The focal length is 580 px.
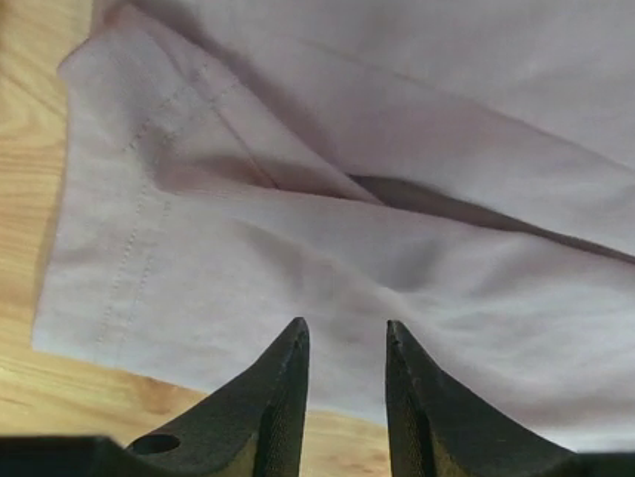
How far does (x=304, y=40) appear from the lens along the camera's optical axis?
0.127 metres

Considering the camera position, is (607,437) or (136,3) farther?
(607,437)

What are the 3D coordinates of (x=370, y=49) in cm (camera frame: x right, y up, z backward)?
(1.2, 4.1, -12.7)

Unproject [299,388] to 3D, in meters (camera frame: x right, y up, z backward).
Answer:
(-0.003, -0.030, -0.113)

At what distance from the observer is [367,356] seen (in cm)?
18.3

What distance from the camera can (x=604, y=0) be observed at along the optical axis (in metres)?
0.118

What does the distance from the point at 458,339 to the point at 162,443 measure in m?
0.118

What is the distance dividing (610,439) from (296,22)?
17.5 cm

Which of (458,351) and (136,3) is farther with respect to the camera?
(458,351)

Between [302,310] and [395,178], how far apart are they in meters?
0.052

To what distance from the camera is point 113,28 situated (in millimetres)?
123

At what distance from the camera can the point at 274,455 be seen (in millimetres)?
79

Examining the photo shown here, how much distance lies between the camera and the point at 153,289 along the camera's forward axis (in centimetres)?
17.0

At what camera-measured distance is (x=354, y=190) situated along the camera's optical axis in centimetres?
14.5

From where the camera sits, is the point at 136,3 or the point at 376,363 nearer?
the point at 136,3

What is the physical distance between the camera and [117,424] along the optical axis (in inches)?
8.97

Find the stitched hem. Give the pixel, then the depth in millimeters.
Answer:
(119, 267), 166 millimeters

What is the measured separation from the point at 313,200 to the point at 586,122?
68mm
